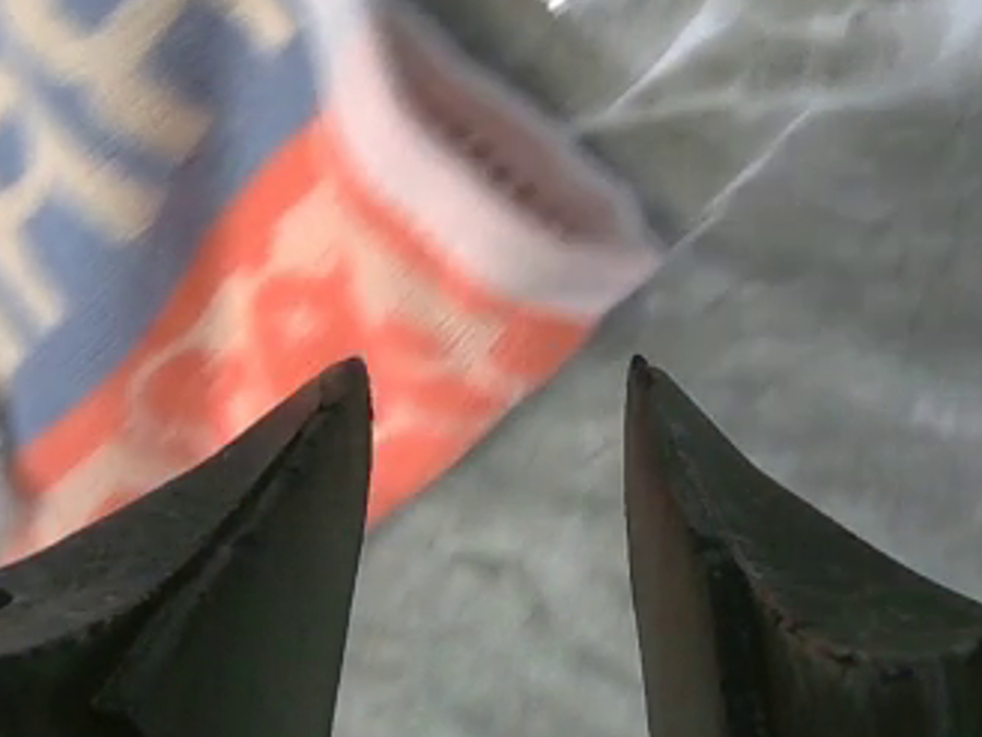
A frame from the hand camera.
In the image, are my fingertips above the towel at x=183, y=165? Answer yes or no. No
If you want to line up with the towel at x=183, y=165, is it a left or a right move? Left
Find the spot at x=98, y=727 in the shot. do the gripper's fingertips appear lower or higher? Higher
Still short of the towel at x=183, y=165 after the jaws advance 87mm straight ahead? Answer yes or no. No
